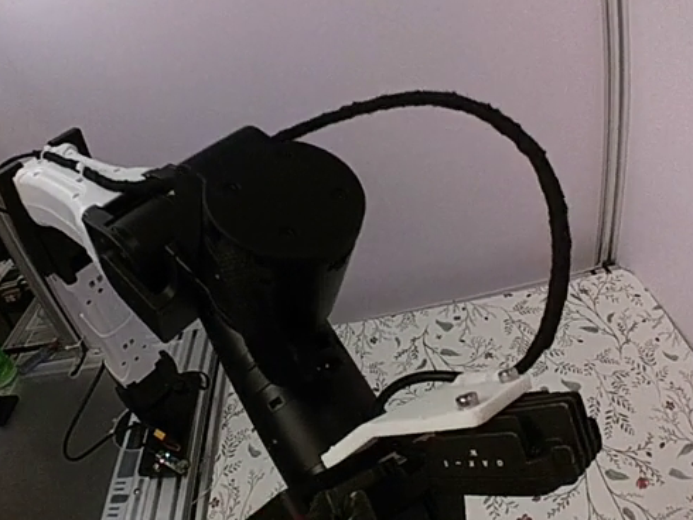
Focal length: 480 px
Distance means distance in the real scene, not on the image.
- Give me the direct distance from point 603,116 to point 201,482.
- Around 81.3 cm.
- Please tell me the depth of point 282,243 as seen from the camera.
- Around 15.2 cm.
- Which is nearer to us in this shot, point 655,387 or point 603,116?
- Point 655,387.
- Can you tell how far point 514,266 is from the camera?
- Around 82.4 cm.
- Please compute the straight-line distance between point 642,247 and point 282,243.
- Around 75.1 cm.
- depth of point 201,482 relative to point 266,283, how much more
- Around 42.1 cm.
